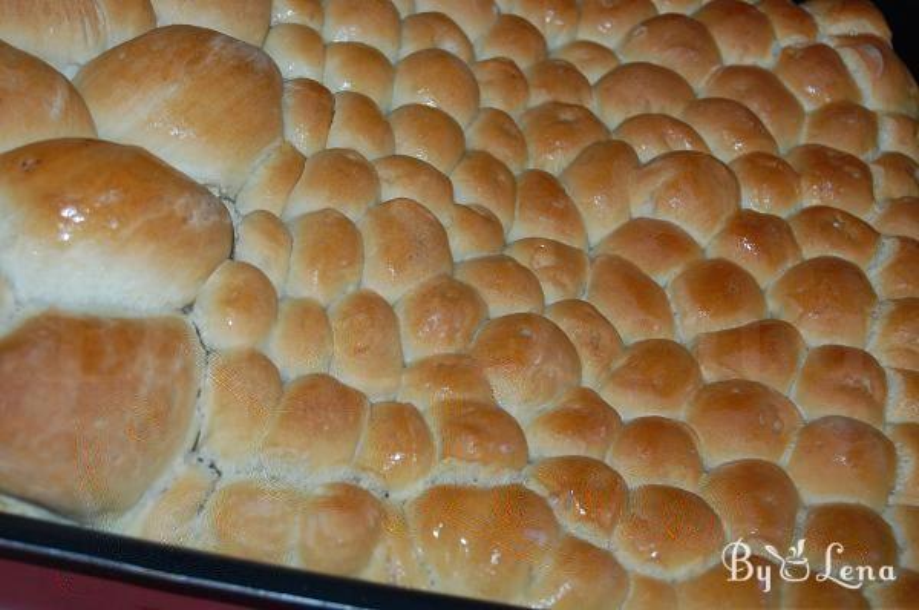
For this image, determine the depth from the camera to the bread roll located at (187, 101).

Roughly 52.5 centimeters from the viewpoint.

